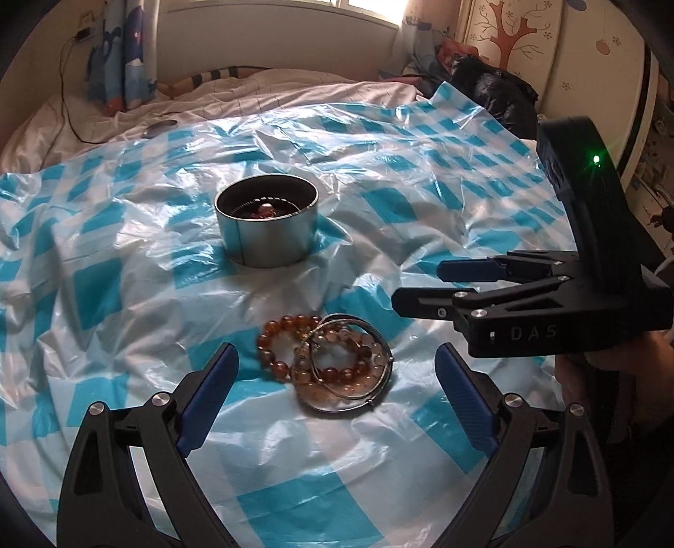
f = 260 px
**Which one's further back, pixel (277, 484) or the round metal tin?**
the round metal tin

